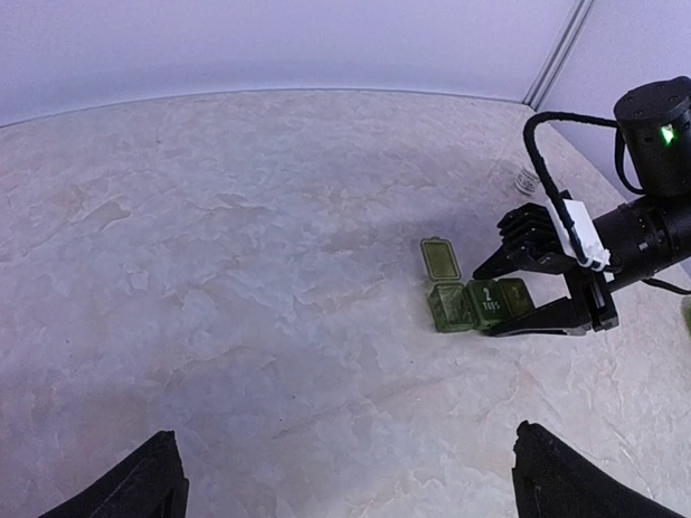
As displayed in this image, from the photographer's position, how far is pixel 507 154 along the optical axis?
1.781 feet

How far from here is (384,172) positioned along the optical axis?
16.55 inches

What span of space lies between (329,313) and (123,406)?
0.158 metres

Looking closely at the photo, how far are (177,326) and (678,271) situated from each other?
713 mm

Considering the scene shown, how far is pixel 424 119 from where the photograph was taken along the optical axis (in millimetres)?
537

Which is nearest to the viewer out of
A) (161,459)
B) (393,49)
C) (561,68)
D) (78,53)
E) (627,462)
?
(161,459)

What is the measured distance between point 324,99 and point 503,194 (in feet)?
0.871

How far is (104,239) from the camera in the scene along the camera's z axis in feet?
0.902

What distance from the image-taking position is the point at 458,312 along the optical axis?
0.296 metres

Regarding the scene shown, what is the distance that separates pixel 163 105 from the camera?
16.18 inches

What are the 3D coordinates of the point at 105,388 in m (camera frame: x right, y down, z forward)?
(-0.150, 0.081, 0.207)

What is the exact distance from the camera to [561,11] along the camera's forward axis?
0.608 m

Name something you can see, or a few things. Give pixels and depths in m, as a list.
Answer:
- open lid [439,259]: 0.334 m

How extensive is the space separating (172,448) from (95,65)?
47.7cm

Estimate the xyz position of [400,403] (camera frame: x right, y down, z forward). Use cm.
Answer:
(3.8, 9.8, 25.5)

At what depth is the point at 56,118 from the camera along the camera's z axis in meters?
0.355

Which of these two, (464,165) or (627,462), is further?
(464,165)

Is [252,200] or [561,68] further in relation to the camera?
[561,68]
